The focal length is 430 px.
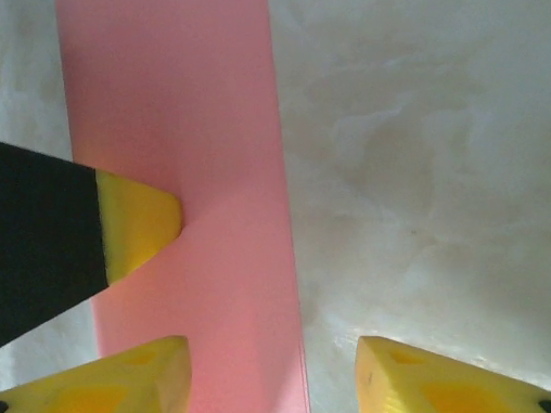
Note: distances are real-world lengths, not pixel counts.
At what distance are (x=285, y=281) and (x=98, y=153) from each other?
12.5cm

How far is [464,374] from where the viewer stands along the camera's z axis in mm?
73

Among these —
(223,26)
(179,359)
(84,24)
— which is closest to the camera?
(179,359)

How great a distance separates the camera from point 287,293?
0.146 m

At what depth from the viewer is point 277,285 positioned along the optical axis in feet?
0.488

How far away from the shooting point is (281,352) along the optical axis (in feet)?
0.501

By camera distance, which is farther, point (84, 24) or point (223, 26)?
point (84, 24)

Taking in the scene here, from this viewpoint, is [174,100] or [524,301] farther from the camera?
[174,100]

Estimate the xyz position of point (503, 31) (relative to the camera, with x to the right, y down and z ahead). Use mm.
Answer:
(50, -38, 93)

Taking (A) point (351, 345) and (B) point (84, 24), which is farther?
(B) point (84, 24)

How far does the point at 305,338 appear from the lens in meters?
0.145

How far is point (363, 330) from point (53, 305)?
0.094 m

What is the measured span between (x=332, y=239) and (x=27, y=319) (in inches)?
3.71

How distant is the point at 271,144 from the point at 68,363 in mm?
232

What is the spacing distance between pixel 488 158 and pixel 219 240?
9.9 centimetres

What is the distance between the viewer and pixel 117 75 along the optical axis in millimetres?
190

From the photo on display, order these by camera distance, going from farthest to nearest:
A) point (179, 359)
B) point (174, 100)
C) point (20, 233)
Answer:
point (174, 100), point (20, 233), point (179, 359)

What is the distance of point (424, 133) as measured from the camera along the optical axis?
0.353 ft

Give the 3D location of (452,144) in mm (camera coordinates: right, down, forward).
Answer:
(43, -15, 104)

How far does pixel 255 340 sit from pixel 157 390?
9.3cm

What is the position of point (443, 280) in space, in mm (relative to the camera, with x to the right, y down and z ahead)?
(43, 19, 111)

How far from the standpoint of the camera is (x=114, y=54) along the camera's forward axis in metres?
0.189

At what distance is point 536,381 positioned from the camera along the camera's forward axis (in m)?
0.101
